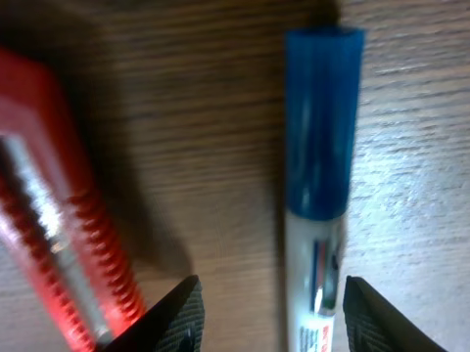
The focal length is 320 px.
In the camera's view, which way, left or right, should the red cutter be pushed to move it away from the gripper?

left

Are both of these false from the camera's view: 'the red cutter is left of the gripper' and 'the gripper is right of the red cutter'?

no

